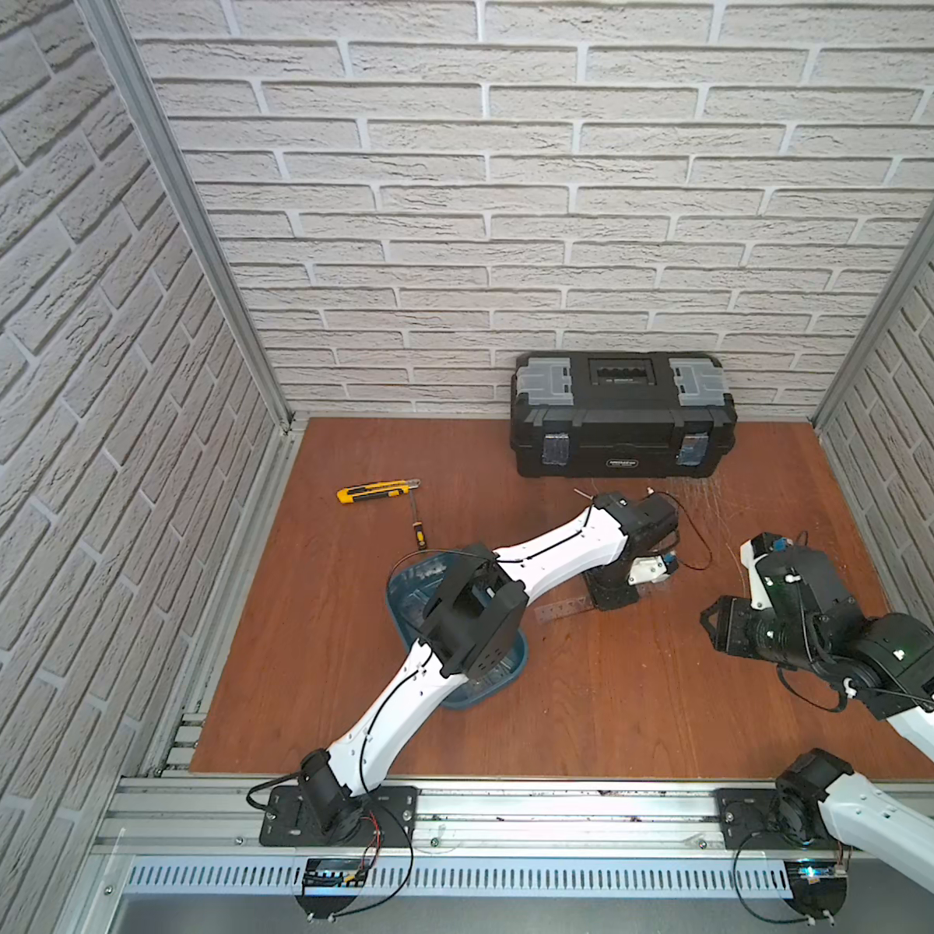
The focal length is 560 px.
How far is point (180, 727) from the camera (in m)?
0.856
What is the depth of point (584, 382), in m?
1.050
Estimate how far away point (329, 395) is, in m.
1.230
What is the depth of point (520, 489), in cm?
112.2
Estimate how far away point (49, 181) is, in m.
0.642
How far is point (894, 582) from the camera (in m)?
1.032
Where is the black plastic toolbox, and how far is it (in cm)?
(614, 413), 99.5 cm
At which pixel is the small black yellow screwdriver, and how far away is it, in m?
(421, 537), 1.022 m
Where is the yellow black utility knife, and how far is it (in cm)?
(381, 488), 111.1 cm
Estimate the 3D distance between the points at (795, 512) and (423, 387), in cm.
79.4
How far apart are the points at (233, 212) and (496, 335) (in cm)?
48.9
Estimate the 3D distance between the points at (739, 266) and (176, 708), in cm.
119.3
